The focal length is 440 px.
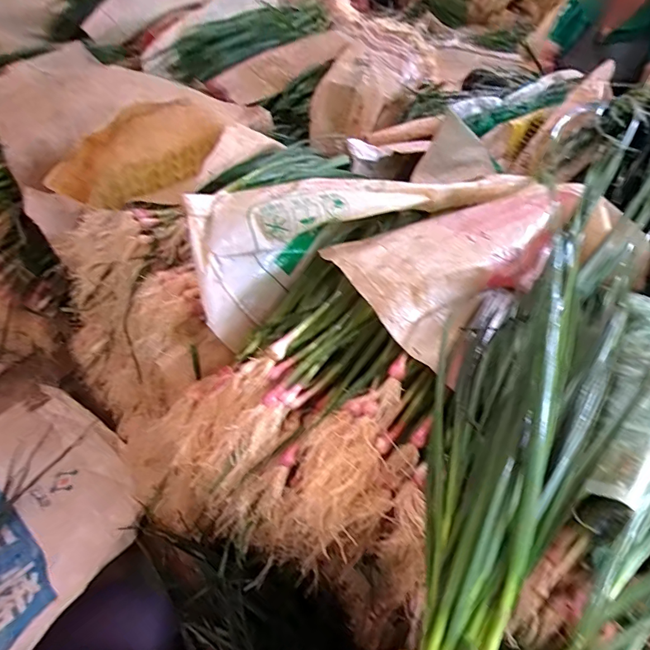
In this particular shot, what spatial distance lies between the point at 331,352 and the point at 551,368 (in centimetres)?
21.7

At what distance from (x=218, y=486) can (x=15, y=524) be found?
0.653 metres

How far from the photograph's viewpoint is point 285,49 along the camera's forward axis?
4.101 feet

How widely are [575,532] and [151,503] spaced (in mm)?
570

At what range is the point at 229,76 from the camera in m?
1.177

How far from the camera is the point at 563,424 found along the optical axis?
1.299 ft

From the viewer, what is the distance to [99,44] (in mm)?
1626

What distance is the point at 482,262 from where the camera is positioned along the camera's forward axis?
0.472 metres

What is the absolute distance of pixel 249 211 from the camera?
51.3cm

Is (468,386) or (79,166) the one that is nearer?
(468,386)

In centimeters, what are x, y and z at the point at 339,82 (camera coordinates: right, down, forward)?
(3.6, -61.3, 110.7)

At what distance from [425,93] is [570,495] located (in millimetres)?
1219

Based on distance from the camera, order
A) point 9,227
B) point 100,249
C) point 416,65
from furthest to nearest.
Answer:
point 416,65 → point 9,227 → point 100,249

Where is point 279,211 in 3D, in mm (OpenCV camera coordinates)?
(-54, -135, 525)

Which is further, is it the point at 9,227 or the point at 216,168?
the point at 9,227

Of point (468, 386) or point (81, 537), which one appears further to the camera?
point (81, 537)

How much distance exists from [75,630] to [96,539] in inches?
18.56

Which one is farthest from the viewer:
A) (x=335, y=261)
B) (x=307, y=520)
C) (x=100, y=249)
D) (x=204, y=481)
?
(x=100, y=249)

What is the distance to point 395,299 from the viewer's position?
0.463 metres

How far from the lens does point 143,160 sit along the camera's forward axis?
745mm

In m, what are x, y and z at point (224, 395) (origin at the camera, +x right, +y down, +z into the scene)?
(-0.109, 0.076, 0.473)

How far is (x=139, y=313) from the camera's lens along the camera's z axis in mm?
545

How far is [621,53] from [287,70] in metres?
1.086
